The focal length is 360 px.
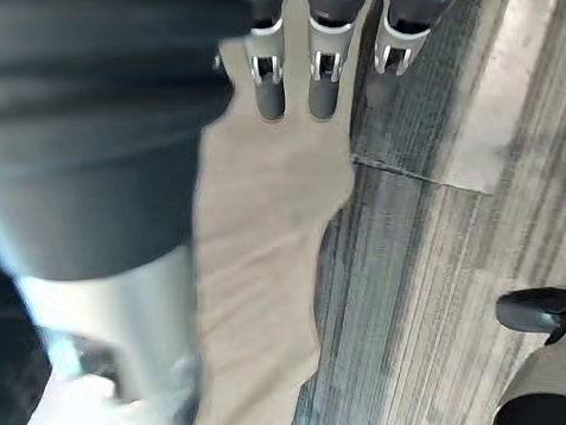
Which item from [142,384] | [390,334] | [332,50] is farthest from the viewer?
[390,334]

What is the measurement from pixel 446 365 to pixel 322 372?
11.14 inches

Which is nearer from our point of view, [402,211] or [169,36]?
[169,36]

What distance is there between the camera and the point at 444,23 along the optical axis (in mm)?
510

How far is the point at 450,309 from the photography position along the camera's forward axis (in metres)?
0.64

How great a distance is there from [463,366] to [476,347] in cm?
5.3

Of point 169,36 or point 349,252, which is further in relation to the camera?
point 349,252

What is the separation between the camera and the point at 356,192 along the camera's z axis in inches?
25.57

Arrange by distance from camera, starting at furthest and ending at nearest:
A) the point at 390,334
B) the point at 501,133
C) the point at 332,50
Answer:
the point at 390,334, the point at 501,133, the point at 332,50

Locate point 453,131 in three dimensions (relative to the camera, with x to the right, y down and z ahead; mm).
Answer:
(265, -126, 540)

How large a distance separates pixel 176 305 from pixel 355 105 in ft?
1.93

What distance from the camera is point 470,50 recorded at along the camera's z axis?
0.50 metres

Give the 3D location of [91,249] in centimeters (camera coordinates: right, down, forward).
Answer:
(-3.2, 0.6, 6.3)

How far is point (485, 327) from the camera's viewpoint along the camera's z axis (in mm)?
614

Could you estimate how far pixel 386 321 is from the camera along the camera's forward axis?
0.71 meters

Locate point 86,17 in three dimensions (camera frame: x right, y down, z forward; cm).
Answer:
(-2.4, -2.4, 4.4)

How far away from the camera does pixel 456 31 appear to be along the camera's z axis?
506 mm

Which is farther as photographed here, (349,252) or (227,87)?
(349,252)

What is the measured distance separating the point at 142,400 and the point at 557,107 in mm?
591

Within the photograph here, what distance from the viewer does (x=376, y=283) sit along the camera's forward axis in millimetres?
690

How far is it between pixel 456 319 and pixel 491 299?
0.07 m

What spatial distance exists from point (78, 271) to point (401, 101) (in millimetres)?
582

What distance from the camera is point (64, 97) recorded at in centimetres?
4.8
